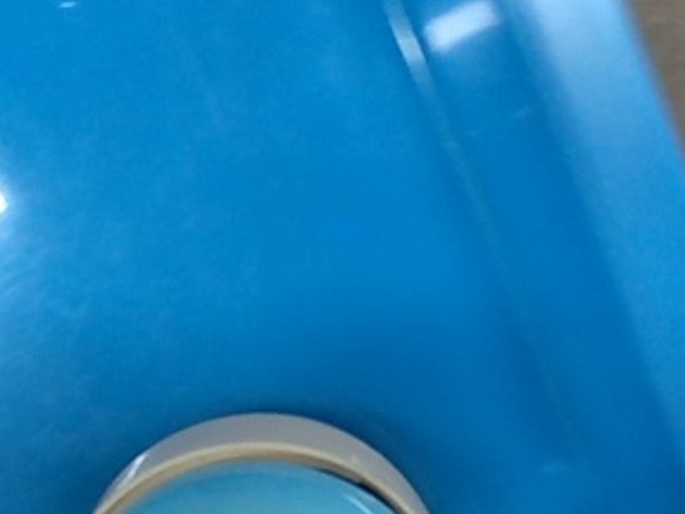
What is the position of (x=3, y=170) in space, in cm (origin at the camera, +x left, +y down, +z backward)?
(5.7, -1.4, -15.3)

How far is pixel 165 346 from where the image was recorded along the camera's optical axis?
0.505ft

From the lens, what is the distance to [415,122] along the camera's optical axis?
147 millimetres

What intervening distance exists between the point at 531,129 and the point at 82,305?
0.261ft

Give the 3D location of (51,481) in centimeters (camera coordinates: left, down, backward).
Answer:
(5.1, 3.9, -15.7)

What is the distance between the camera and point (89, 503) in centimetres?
15.7

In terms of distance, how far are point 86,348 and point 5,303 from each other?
0.016 meters

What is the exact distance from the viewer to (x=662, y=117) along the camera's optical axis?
0.384 ft

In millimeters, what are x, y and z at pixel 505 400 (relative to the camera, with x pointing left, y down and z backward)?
(-26, 24, -150)

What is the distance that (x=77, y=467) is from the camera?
6.18 inches

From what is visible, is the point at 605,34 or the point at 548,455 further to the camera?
the point at 548,455

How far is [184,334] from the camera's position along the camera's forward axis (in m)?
0.154

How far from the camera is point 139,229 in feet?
0.500

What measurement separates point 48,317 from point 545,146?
0.285 ft

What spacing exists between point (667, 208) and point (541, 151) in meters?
0.018

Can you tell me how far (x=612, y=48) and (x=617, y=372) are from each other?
0.044m

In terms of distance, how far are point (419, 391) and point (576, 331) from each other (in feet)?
0.095

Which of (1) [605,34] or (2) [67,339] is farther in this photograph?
(2) [67,339]

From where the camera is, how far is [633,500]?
141mm

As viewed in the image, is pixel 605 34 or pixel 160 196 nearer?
pixel 605 34

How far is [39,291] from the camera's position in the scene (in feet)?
0.507
